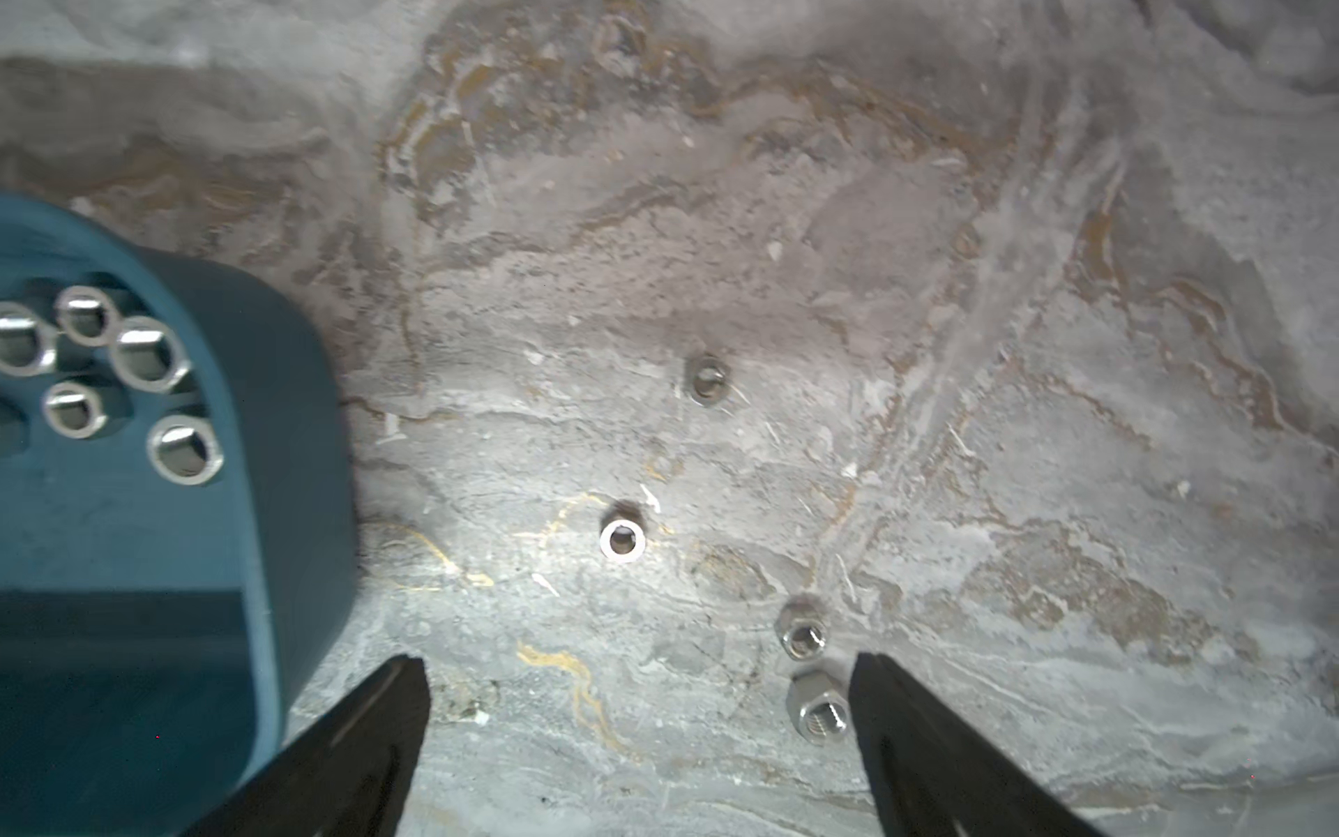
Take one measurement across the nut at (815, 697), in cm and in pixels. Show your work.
Actual span ≈ 2.9 cm
Endpoints: (808, 672), (828, 741)
Span in pixels = √((828 - 808)² + (741 - 672)²) = 72 px
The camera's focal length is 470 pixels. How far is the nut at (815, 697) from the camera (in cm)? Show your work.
Distance from the camera = focal length × actual span / span in pixels = 470 × 2.9 / 72 = 18.9 cm
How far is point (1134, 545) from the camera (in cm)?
20.0
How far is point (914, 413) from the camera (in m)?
0.18
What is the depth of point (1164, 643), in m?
0.21
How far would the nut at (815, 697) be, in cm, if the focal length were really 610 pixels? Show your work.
Distance from the camera = focal length × actual span / span in pixels = 610 × 2.9 / 72 = 24.6 cm
